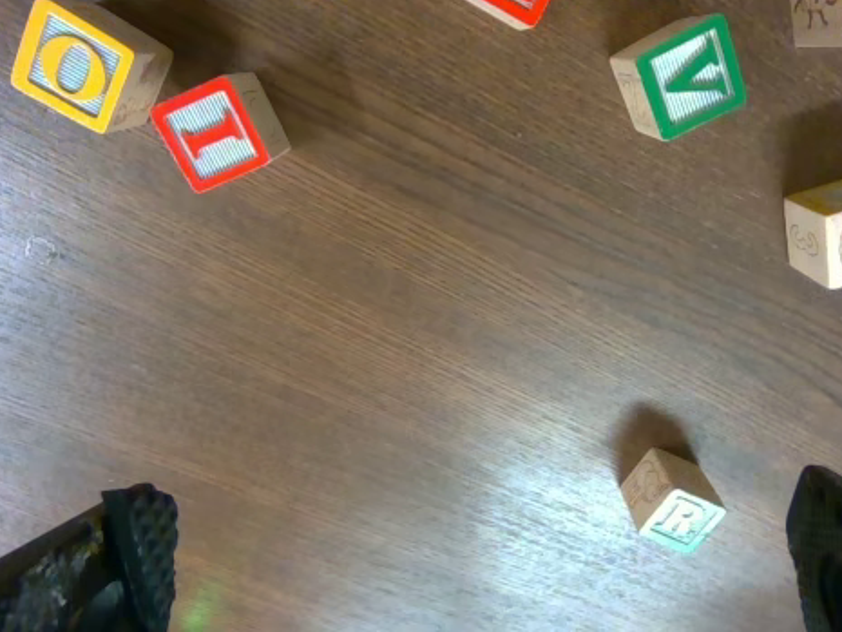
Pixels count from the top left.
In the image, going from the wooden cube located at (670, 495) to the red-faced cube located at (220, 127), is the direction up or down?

Up

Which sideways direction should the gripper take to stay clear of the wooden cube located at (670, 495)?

Left

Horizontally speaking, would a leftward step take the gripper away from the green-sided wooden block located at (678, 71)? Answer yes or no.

Yes

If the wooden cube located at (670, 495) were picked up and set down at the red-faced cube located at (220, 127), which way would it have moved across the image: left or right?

Left

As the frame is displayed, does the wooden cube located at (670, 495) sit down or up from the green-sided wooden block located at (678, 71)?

Down

